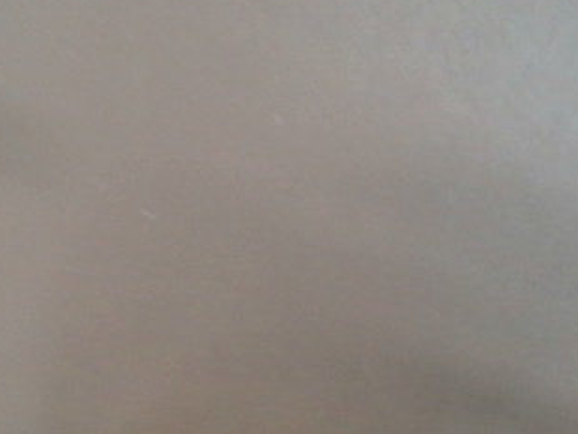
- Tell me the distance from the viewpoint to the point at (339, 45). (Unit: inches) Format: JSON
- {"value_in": 16.6}
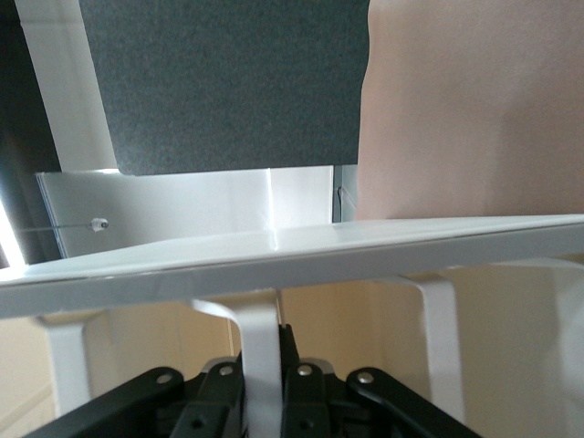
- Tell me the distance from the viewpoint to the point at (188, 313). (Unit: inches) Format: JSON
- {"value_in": 8.4}
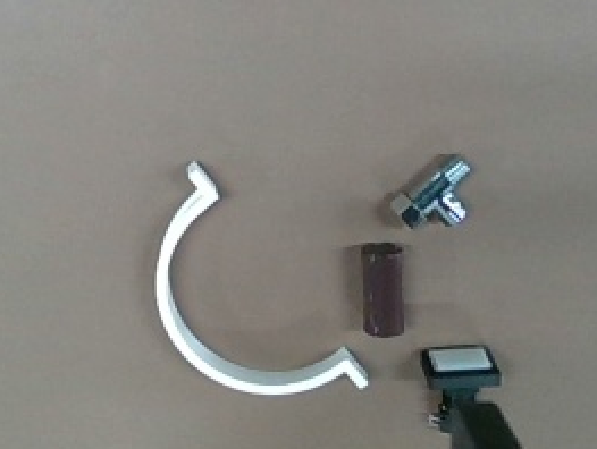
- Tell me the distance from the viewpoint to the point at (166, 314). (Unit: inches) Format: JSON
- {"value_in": 24.6}
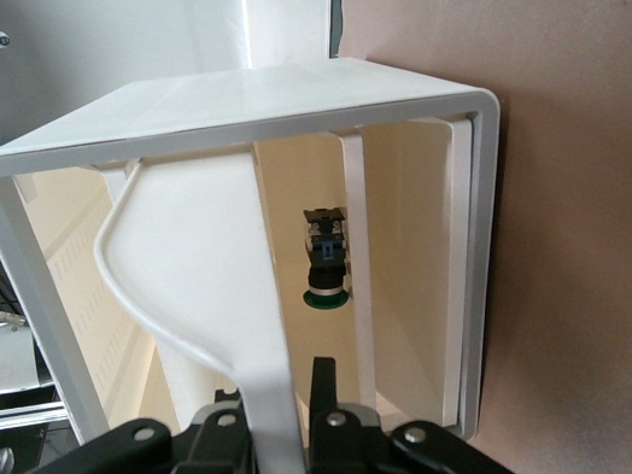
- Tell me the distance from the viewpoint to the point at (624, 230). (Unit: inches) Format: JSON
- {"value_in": 7.6}
